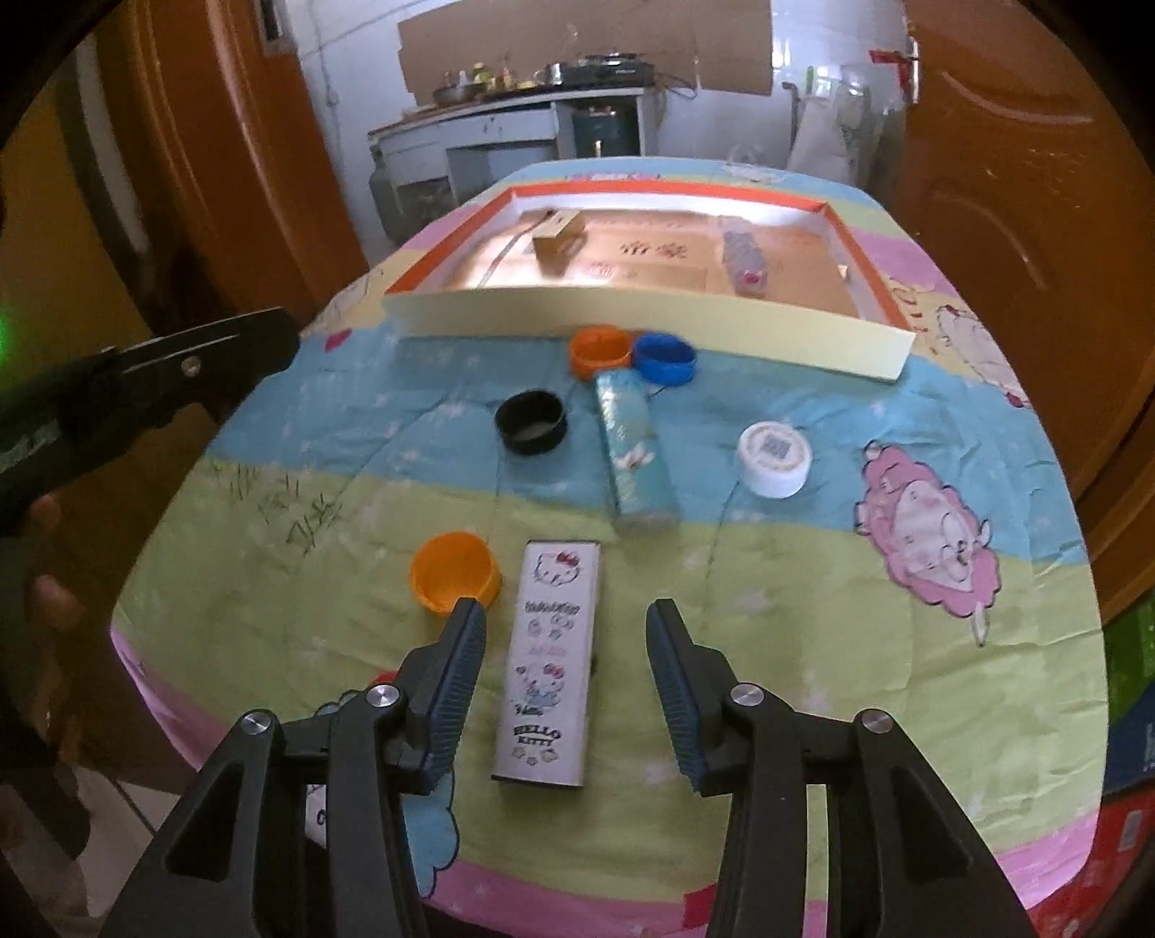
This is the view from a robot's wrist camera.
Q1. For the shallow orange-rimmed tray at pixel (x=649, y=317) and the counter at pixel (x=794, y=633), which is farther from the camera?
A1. the shallow orange-rimmed tray

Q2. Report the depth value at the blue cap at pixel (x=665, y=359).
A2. approximately 20.1 cm

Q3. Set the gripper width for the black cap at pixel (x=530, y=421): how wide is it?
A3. approximately 3.0 cm

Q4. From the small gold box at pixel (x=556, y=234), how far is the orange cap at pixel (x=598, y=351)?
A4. approximately 13.1 cm

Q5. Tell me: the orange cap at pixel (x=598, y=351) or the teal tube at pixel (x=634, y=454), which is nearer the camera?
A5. the teal tube

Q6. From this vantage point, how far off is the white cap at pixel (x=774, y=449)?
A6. approximately 15.6 cm

